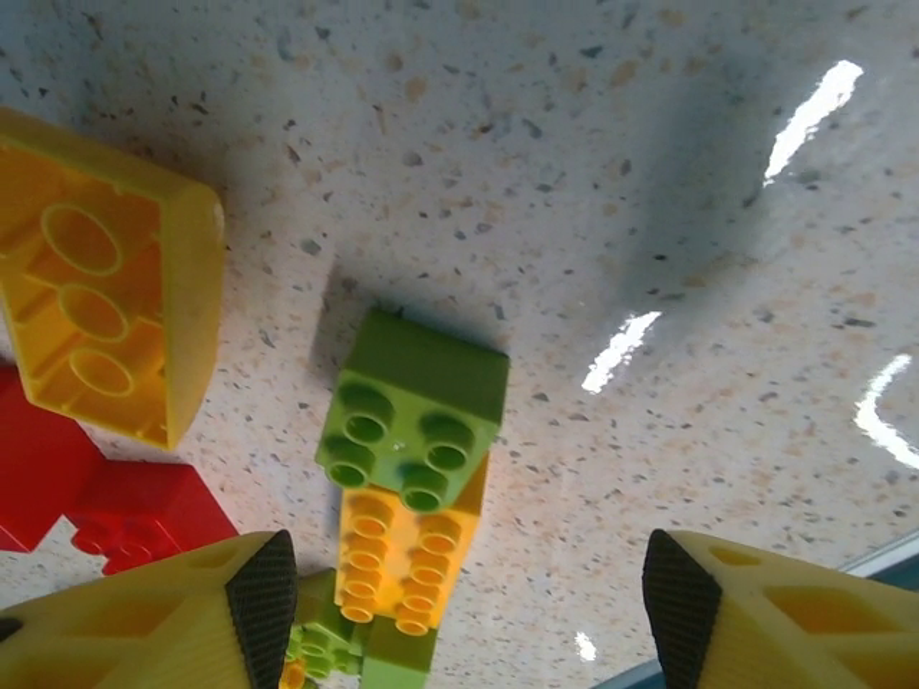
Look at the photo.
Prompt: left/right distance from the fingertips to the yellow brick located at [399, 564]
Response: 0.017 metres to the left

Prompt: Compute the distance along the gripper's forward axis from the finger tips to the yellow brick located at [399, 564].
Options: 0.083 metres | 0.125 metres | 0.055 metres | 0.036 metres
Response: 0.036 metres

Prompt: sideways offset the green brick located at [409, 416] vs gripper
Response: 0.011 metres to the left

Prompt: How far is the green brick located at [409, 416] from me, looking through this camera?
Options: 0.234 metres | 0.071 metres | 0.157 metres | 0.105 metres
Response: 0.105 metres

